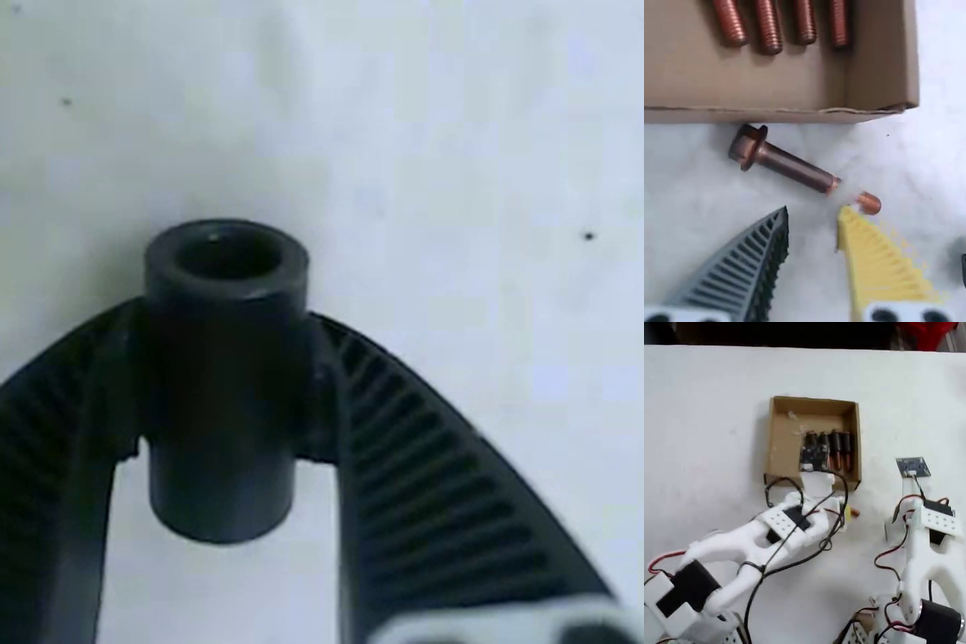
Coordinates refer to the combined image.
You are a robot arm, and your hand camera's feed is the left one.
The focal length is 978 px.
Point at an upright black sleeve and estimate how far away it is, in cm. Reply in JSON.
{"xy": [227, 368], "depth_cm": 11.5}
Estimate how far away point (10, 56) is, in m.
0.119
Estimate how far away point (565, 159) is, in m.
0.126
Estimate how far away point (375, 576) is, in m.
0.087
